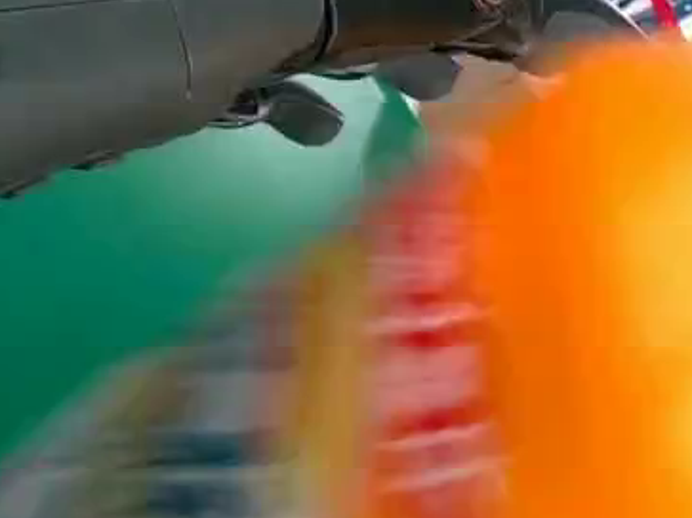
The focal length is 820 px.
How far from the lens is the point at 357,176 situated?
650 mm

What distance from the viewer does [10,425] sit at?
33.7 centimetres

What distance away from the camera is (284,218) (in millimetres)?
549

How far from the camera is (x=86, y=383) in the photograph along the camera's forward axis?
1.228 feet

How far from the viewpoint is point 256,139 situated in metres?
0.553

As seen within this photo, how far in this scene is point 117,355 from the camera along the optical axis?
1.296 ft
